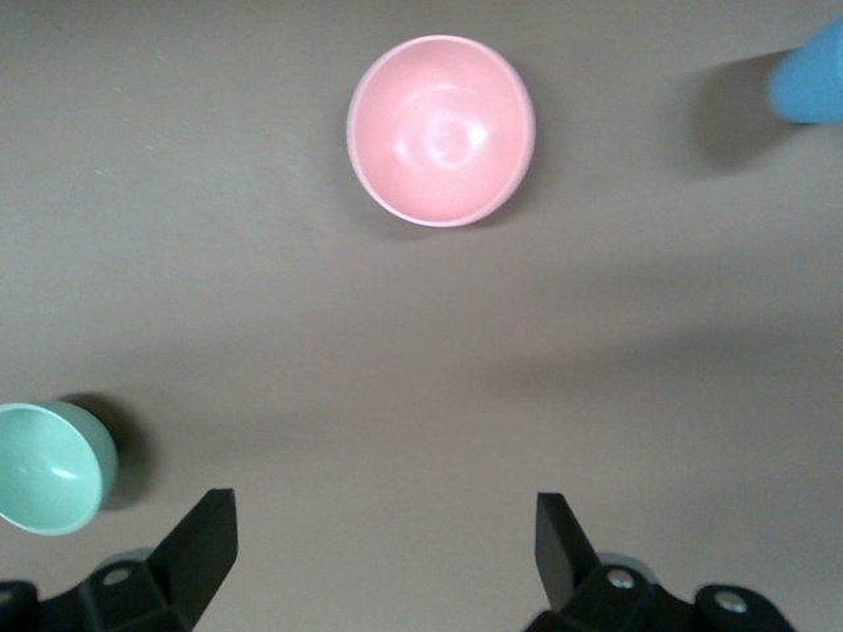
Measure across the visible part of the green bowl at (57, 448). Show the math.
Actual size ≈ 13.1 cm
Opposite edges: (58, 402), (58, 533)
Size in pixels = 533 - 402 = 131 px
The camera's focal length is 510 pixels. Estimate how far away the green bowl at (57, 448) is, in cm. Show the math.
Depth = focal length · actual size / size in pixels = 510 · 13.1 / 131 = 51.0 cm
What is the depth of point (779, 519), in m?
0.465
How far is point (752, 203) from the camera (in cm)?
41.2
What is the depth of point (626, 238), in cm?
42.9
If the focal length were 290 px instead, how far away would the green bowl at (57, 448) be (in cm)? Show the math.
Depth = focal length · actual size / size in pixels = 290 · 13.1 / 131 = 29.0 cm
